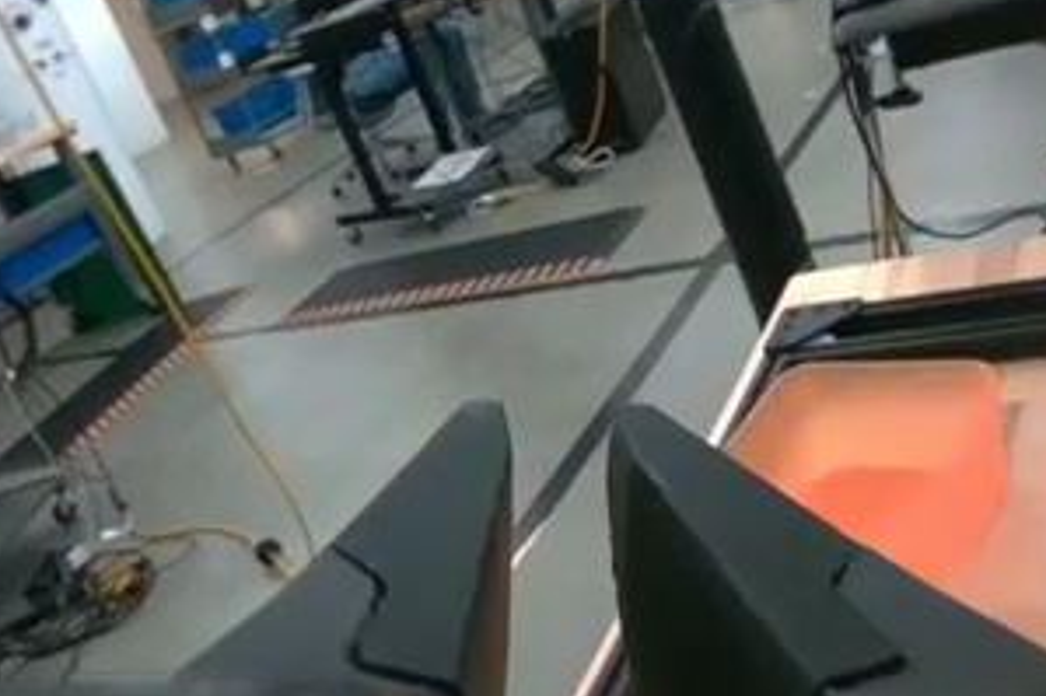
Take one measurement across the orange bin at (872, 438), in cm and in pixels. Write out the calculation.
Actual size ≈ 13.5 cm
Edge pixels: (789, 371), (1002, 500)
Size in pixels = √((1002 - 789)² + (500 - 371)²) = 249 px
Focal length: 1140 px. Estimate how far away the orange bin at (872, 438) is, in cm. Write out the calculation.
Distance from the camera = focal length · actual size / size in pixels = 1140 · 13.5 / 249 = 61.8 cm
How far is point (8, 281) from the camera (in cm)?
460.4
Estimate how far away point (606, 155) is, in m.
4.62
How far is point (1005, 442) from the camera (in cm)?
63.9
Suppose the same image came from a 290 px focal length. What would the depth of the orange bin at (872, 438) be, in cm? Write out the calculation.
Distance from the camera = focal length · actual size / size in pixels = 290 · 13.5 / 249 = 15.7 cm
